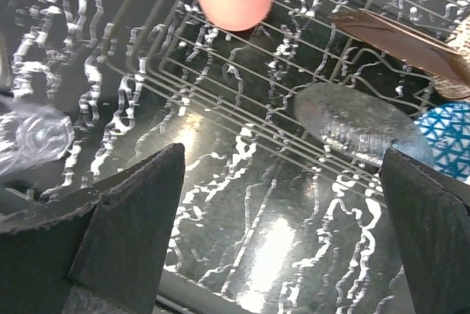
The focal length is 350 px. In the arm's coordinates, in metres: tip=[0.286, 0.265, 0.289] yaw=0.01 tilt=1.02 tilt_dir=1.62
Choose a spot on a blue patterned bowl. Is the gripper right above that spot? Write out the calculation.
Blue patterned bowl: pixel (457, 129)
Going straight down, the gripper lands at: (295, 159)
Error right in the picture: about 0.158 m
Error up in the picture: about 0.026 m
Picture right, in the arm's axes = (cos(yaw), sin(yaw)) = (cos(0.01), sin(0.01)) = (1.000, 0.010)
Picture up, in the arm's axes = (-sin(yaw), cos(yaw)) = (-0.010, 1.000)
Move = error right * picture right + error up * picture up = 0.158 * (1.000, 0.010) + 0.026 * (-0.010, 1.000) = (0.158, 0.028) m
Target = tip + move = (0.286, 0.265) + (0.158, 0.028) = (0.444, 0.293) m
Length of the move = sqrt(0.158^2 + 0.028^2) = 0.160 m
Lined up (within 0.02 m)? 0.160 >= 0.02, so no
